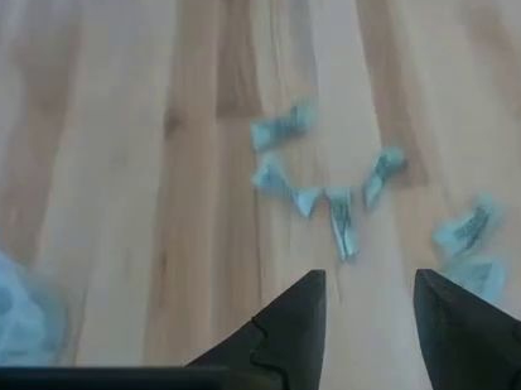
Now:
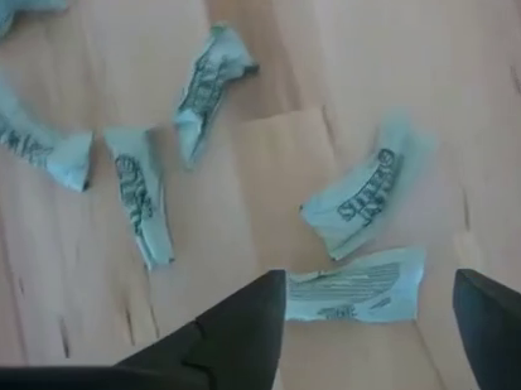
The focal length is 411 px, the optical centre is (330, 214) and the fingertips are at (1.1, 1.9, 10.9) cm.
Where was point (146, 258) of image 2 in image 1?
[342, 251]
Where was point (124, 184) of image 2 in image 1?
[336, 211]
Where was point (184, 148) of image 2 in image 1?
[369, 196]
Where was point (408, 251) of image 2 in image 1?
[495, 261]
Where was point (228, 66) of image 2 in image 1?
[394, 162]
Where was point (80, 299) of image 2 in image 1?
[295, 272]
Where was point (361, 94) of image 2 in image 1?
[463, 179]
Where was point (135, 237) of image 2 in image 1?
[340, 238]
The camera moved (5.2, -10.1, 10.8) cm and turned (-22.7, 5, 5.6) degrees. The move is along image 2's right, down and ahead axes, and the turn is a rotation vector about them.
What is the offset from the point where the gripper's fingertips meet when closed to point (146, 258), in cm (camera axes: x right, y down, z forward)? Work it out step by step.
Match in image 1: (342, 251)
Lens distortion: small
With the camera's turn undone = (342, 251) rotated by (22.7, -5, -5.6) degrees = (301, 84)
Disparity in y = 84 − 258 = -174 px
Pixels from centre = 84 − 214 = -130 px
Depth = (focal length × move down − pixels from centre × move ahead) ÷ disparity = (411 × (-10.1) − (-130) × 10.8) ÷ (-174) = (-4151.1 − (-1404)) ÷ (-174) = -2747.1 ÷ (-174) = 15.8 cm
Right of the camera = (x − centre x) × depth ÷ focal length = (146 − 330) × 15.8 ÷ 411 = -7.1 cm
Down from the camera = (y − centre y) × depth ÷ focal length = (258 − 214) × 15.8 ÷ 411 = 1.7 cm
From the fingertips = (right, down, depth) − fingertips = (-7.1, 1.7, 15.8) − (1.1, 1.9, 10.9) = (-8.2, -0.2, 4.9) cm
Between the fingers? no
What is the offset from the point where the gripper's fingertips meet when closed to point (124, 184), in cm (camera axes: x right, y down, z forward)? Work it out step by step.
Match in image 1: (336, 211)
Lens distortion: small
With the camera's turn undone = (336, 211) rotated by (22.7, -5, -5.6) degrees = (290, 40)
Disparity in x = 290 − 124 = 166 px
Pixels from centre = 290 − 330 = -40 px
Depth = (focal length × move right − pixels from centre × move ahead) ÷ disparity = (411 × 5.2 − (-40) × 10.8) ÷ 166 = (2137.2 − (-432)) ÷ 166 = 2569.2 ÷ 166 = 15.5 cm
Right of the camera = (x − centre x) × depth ÷ focal length = (124 − 330) × 15.5 ÷ 411 = -7.8 cm
Down from the camera = (y − centre y) × depth ÷ focal length = (184 − 214) × 15.5 ÷ 411 = -1.1 cm
From the fingertips = (right, down, depth) − fingertips = (-7.8, -1.1, 15.5) − (1.1, 1.9, 10.9) = (-8.9, -3.0, 4.6) cm
Between the fingers? no
